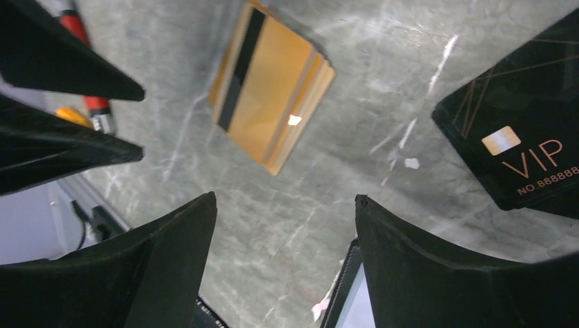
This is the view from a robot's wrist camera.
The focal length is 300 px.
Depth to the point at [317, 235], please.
0.205 metres
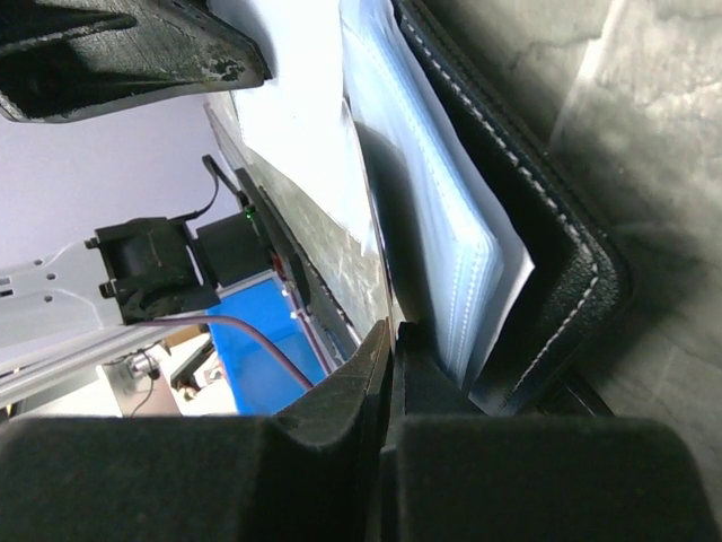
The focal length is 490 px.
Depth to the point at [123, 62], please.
0.154 metres
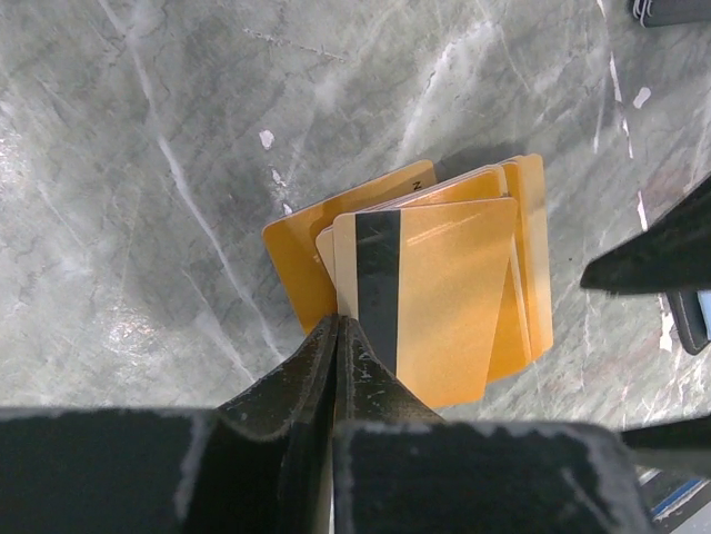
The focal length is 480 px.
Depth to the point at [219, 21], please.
0.105 metres
